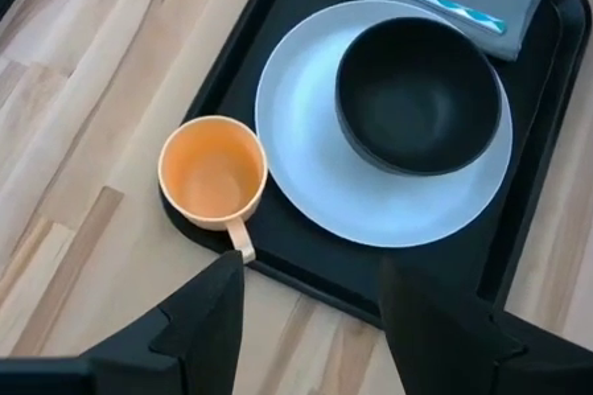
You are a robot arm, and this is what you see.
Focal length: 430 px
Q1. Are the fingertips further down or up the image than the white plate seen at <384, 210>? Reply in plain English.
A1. The fingertips are further down in the image.

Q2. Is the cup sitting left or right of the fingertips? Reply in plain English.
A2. Pretty sure it's left.

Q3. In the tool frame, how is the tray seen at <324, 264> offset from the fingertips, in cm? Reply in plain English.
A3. The fingertips will meet the tray seen at <324, 264> after a gripper-frame move of 3.9 centimetres to the right, 15.2 centimetres down and 27.5 centimetres forward.

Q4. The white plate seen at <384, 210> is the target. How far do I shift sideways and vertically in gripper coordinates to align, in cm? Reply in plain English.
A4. In gripper coordinates, pointing the fingers straight at the white plate seen at <384, 210> calls for a shift of 10.2 centimetres to the right and 10.7 centimetres down.

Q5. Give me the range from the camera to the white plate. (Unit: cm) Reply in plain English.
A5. Estimated at 43.3 centimetres.

